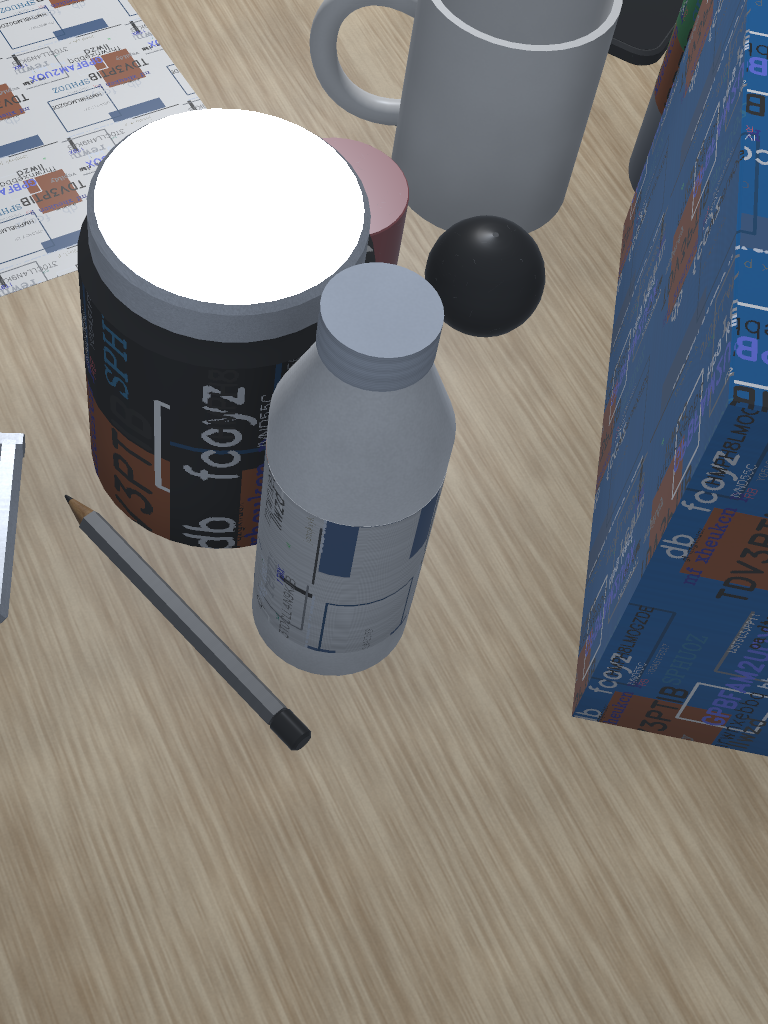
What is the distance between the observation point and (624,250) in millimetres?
574

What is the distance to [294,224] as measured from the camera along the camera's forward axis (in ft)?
1.354

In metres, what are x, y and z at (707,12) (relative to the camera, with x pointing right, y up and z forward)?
(0.104, 0.160, 0.489)

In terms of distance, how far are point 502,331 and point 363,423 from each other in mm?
172

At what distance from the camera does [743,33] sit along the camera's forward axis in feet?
1.364

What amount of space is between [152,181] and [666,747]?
0.229 metres

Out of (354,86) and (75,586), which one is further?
(354,86)

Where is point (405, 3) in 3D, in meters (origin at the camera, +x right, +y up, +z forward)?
(0.008, 0.179, 0.535)

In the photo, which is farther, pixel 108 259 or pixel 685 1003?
pixel 685 1003

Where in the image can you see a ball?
(486, 275)

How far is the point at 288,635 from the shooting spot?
457mm

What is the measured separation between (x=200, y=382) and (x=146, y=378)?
0.66 inches

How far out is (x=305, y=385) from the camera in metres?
0.382

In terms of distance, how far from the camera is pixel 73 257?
0.551 m

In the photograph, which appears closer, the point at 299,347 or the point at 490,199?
the point at 299,347

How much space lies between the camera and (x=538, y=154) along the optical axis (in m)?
0.548

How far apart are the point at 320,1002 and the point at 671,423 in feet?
0.602

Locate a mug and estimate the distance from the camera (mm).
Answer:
[482, 100], 526 mm

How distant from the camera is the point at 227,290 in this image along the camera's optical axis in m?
0.397
